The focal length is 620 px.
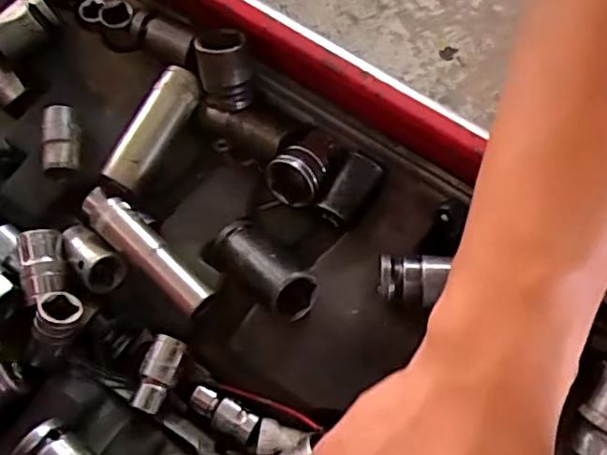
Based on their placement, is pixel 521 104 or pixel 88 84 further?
pixel 88 84

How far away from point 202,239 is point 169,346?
60mm

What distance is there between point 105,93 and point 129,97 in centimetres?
1.7

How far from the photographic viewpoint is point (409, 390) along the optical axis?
0.239 meters

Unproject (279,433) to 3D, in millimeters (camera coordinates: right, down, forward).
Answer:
(-12, 104, 312)

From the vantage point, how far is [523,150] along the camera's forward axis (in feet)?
0.756

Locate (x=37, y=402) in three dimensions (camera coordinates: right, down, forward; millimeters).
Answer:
(-132, 87, 307)

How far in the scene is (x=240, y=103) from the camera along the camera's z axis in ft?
1.166

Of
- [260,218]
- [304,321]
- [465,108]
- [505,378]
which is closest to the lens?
[505,378]

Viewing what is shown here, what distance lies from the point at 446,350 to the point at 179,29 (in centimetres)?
23.3

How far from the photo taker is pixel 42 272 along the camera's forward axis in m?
0.316

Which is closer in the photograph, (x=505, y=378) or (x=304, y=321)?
(x=505, y=378)

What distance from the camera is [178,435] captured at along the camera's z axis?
0.318 metres

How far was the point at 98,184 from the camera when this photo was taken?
0.351 meters

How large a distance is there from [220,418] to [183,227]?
0.104m

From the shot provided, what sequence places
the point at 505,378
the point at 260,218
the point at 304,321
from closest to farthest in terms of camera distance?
the point at 505,378, the point at 304,321, the point at 260,218

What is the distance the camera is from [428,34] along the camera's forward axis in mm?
1182

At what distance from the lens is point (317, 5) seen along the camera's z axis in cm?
119.4

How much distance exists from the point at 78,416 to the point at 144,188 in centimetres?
12.8

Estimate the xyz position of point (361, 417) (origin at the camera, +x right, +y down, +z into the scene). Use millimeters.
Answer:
(23, 77, 251)

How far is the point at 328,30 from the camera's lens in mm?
1180

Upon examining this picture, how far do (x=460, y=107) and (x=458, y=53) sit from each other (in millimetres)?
121

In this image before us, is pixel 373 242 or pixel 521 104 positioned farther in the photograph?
pixel 373 242
